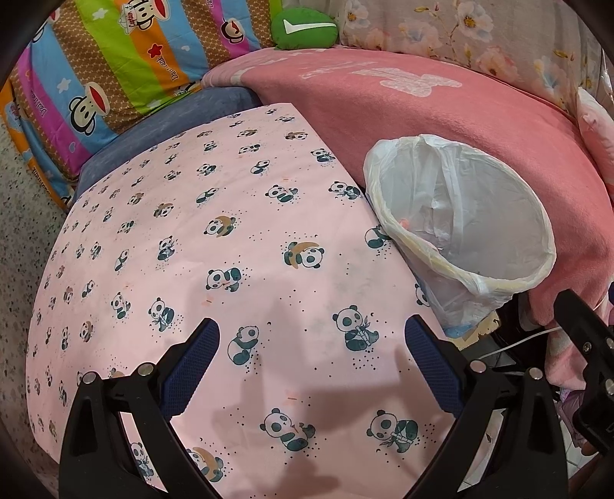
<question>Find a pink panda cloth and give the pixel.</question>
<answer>(215, 237)</answer>
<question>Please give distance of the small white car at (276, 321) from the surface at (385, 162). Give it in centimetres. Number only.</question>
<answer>not in view</answer>
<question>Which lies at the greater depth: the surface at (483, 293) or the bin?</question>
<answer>bin</answer>
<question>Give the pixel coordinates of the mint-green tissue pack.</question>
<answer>mint-green tissue pack not found</answer>
